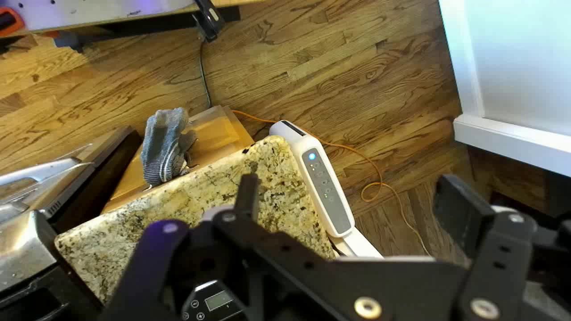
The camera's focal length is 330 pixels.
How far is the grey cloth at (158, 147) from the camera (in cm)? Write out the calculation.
Actual span ≈ 11.0 cm
Edge pixels: (141, 150), (191, 144)
Span in pixels = √((191 − 141)² + (150 − 144)²) = 50 px
Depth = focal length × actual span / span in pixels = 330 × 11.0 / 50 = 72.6 cm
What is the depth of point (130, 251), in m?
0.580
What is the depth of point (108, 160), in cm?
98.2
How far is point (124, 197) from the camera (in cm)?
68.5
